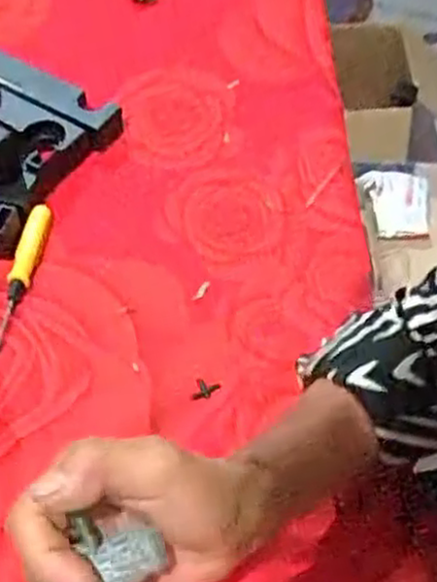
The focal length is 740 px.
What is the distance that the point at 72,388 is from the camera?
44.1cm

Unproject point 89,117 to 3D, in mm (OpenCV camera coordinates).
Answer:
(-100, -128, 588)

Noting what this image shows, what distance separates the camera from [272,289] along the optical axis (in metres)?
0.518

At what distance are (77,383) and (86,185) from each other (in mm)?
178

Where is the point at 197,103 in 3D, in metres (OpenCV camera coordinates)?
(-0.020, -0.143, 0.628)

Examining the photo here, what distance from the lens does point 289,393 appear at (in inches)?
17.71

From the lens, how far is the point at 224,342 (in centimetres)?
48.1

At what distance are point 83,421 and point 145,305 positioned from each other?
0.104 metres

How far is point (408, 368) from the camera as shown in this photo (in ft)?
1.191

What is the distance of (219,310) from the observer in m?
0.503

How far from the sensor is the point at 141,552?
0.272m

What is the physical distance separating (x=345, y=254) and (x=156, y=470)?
0.300 m

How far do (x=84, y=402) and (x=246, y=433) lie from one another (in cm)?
9.8

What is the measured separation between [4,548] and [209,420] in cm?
14.1

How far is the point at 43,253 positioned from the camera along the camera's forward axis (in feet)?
1.702

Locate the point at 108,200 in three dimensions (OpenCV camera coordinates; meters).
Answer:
(-0.082, -0.063, 0.554)

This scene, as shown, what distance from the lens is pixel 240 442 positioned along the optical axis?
0.423 metres

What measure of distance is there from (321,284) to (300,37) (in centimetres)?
27.8
